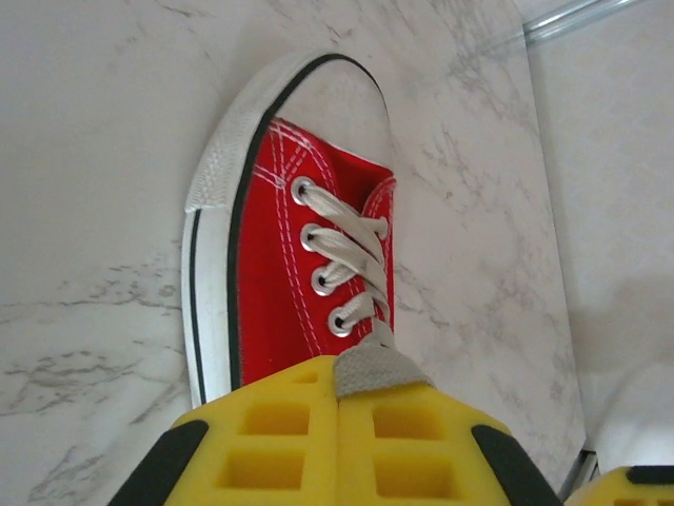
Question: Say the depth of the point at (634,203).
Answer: Depth: 63.4 cm.

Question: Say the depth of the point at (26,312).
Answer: Depth: 10.6 cm.

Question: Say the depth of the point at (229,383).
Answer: Depth: 12.2 cm.

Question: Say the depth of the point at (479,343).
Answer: Depth: 34.3 cm.

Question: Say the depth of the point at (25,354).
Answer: Depth: 10.5 cm.

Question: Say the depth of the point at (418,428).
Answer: Depth: 7.3 cm.

